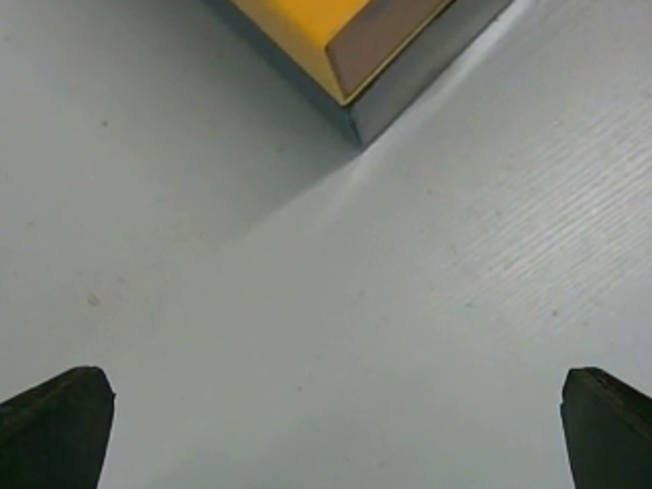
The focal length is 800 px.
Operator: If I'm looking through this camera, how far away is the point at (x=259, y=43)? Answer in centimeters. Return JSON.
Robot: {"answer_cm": 44.1}
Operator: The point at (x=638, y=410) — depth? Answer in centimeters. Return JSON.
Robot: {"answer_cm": 11.2}
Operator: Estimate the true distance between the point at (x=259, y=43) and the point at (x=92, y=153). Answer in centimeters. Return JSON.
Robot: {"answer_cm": 11.0}
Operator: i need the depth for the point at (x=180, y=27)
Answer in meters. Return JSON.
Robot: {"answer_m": 0.454}
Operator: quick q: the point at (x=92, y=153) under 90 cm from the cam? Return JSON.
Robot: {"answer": true}
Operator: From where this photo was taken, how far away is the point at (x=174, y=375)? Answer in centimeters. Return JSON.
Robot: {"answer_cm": 42.6}
